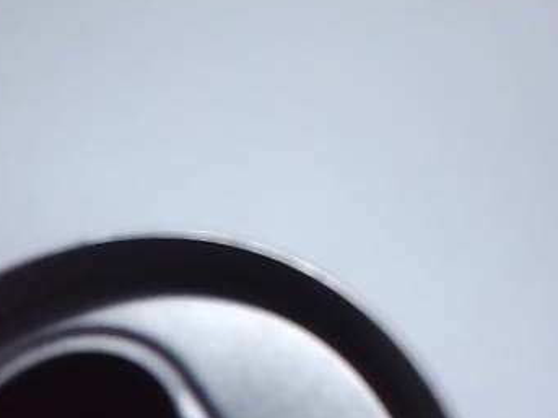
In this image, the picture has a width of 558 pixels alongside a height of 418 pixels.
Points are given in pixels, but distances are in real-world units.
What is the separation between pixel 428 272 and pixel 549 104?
0.356 feet

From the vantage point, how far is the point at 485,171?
0.30 m

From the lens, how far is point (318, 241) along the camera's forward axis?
0.943 ft

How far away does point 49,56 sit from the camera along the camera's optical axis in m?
0.39

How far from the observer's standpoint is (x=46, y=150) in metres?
0.34

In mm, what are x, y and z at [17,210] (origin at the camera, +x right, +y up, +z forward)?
(-110, 0, 315)

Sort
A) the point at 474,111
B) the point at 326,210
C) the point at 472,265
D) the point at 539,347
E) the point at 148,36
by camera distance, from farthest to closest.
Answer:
the point at 148,36, the point at 474,111, the point at 326,210, the point at 472,265, the point at 539,347

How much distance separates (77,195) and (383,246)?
13.2 centimetres

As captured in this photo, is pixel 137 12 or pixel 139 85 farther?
pixel 137 12

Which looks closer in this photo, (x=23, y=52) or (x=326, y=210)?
(x=326, y=210)

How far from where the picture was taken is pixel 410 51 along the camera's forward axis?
35.9 cm

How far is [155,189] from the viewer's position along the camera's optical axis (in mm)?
315

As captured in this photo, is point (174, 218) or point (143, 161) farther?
point (143, 161)

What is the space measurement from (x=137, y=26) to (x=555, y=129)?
22.1 centimetres

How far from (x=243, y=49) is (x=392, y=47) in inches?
2.98

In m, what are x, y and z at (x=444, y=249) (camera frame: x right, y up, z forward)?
(0.063, -0.015, 0.279)

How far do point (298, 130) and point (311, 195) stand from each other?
1.59 inches

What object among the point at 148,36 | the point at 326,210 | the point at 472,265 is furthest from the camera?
the point at 148,36

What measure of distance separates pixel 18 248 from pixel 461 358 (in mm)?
176

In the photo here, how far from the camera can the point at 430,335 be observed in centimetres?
25.5

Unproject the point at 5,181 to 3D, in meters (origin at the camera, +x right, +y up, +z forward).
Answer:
(-0.119, 0.012, 0.327)

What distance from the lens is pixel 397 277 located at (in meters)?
0.27

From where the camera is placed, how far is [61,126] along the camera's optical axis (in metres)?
0.35
